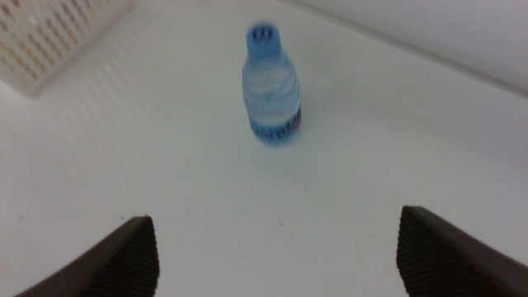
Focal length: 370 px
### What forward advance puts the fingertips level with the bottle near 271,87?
29.0cm.

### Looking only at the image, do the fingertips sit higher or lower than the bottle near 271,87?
Lower.

